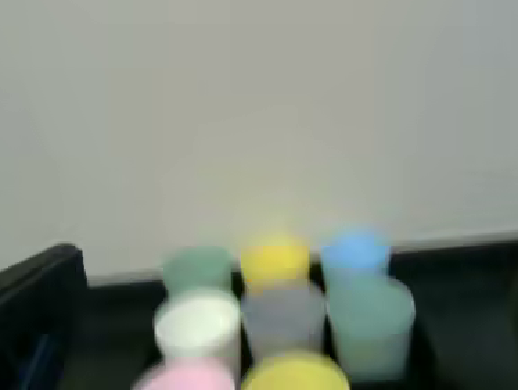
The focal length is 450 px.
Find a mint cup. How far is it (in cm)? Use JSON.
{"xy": [370, 299], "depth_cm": 42.7}
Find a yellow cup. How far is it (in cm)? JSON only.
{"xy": [295, 369], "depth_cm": 34.0}
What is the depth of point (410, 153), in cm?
53.9
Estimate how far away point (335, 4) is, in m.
0.49
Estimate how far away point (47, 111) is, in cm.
52.0
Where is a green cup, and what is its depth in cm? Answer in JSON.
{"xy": [197, 267], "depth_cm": 53.2}
